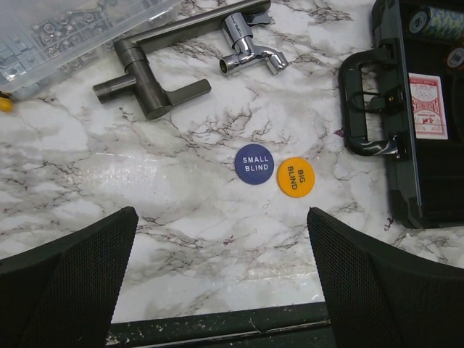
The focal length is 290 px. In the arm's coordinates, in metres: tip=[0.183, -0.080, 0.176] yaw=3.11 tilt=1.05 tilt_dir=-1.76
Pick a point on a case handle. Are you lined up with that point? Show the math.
Case handle: at (357, 141)
Where the gripper would land if it went straight down: (189, 217)
Error right in the picture: about 0.203 m
Error up in the picture: about 0.092 m
Picture right, in the arm's axes = (cos(yaw), sin(yaw)) = (cos(3.11), sin(3.11)) = (-1.000, 0.032)
Picture up, in the arm's axes = (-sin(yaw), cos(yaw)) = (-0.032, -1.000)
Move = error right * picture right + error up * picture up = 0.203 * (-1.000, 0.032) + 0.092 * (-0.032, -1.000) = (-0.206, -0.086) m
Target = tip + move = (0.183, -0.080) + (-0.206, -0.086) = (-0.023, -0.166) m
Distance to move = sqrt((-0.206)^2 + (-0.086)^2) = 0.223 m
Lined up (within 0.02 m)? 0.223 >= 0.02, so no
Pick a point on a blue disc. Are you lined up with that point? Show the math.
Blue disc: at (254, 159)
Where the gripper would land if it went straight down: (189, 217)
Error right in the picture: about 0.073 m
Error up in the picture: about 0.067 m
Picture right, in the arm's axes = (cos(yaw), sin(yaw)) = (cos(3.11), sin(3.11)) = (-1.000, 0.032)
Picture up, in the arm's axes = (-sin(yaw), cos(yaw)) = (-0.032, -1.000)
Move = error right * picture right + error up * picture up = 0.073 * (-1.000, 0.032) + 0.067 * (-0.032, -1.000) = (-0.075, -0.065) m
Target = tip + move = (0.183, -0.080) + (-0.075, -0.065) = (0.108, -0.145) m
Distance to move = sqrt((-0.075)^2 + (-0.065)^2) = 0.099 m
Lined up (within 0.02 m)? 0.099 >= 0.02, so no
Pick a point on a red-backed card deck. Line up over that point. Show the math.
Red-backed card deck: at (425, 86)
Where the gripper would land if it went straight down: (189, 217)
Error right in the picture: about 0.314 m
Error up in the picture: about 0.175 m
Picture right, in the arm's axes = (cos(yaw), sin(yaw)) = (cos(3.11), sin(3.11)) = (-1.000, 0.032)
Picture up, in the arm's axes = (-sin(yaw), cos(yaw)) = (-0.032, -1.000)
Move = error right * picture right + error up * picture up = 0.314 * (-1.000, 0.032) + 0.175 * (-0.032, -1.000) = (-0.320, -0.165) m
Target = tip + move = (0.183, -0.080) + (-0.320, -0.165) = (-0.137, -0.245) m
Distance to move = sqrt((-0.320)^2 + (-0.165)^2) = 0.360 m
Already lined up (within 0.02 m)? 0.360 >= 0.02, so no
